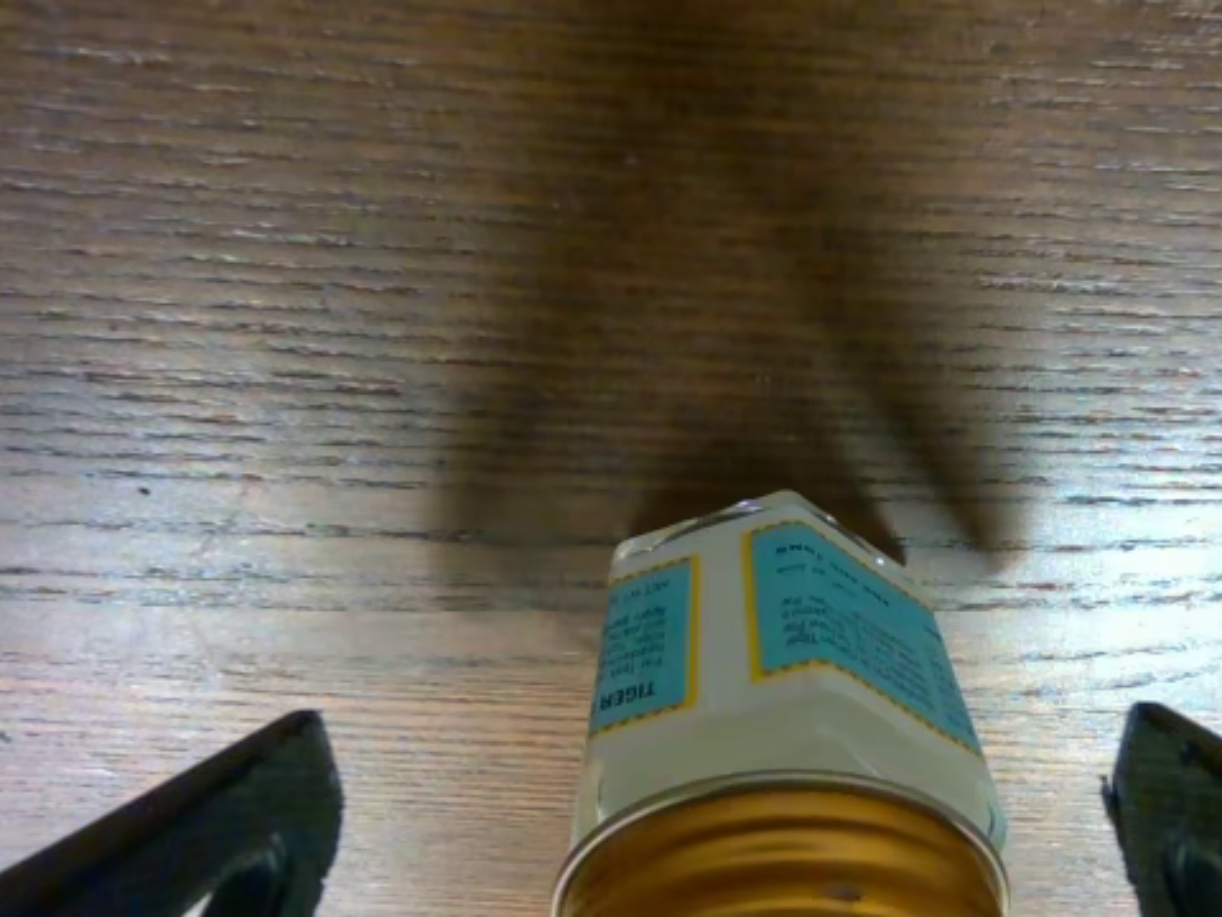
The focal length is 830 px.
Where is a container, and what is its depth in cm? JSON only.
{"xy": [790, 790], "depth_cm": 6.3}
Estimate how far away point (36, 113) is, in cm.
7.8
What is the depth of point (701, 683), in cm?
7.4
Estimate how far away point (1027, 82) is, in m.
0.08
